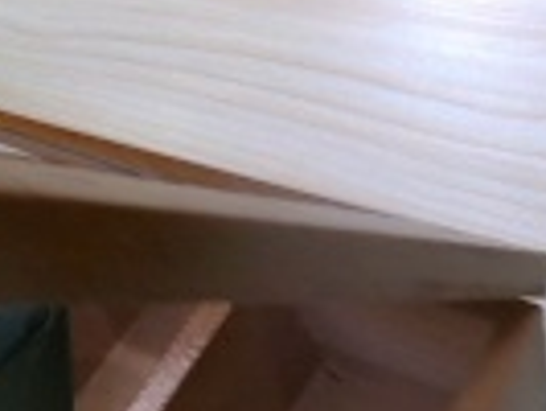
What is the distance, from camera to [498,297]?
0.175m

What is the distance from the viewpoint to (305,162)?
0.975 feet

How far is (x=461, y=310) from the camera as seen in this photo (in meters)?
0.183

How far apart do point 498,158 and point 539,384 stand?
99 mm

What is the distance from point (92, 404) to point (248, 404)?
6.4 cm

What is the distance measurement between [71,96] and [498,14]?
0.548 ft

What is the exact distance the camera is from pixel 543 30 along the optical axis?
30.5 cm

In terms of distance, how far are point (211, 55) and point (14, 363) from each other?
0.919 feet

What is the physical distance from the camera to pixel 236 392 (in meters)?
0.211

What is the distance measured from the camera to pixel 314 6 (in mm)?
352

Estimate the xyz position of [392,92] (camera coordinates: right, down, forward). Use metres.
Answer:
(0.041, -0.038, 0.308)

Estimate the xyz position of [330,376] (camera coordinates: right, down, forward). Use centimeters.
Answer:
(1.6, 4.6, 23.9)

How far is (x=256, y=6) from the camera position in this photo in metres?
0.364

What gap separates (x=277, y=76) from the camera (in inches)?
13.06

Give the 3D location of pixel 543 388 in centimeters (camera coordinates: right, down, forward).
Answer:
(6.0, 4.0, 19.4)

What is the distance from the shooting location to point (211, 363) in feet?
0.653

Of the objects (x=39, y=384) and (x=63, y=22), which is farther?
(x=63, y=22)

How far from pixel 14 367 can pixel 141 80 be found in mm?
285
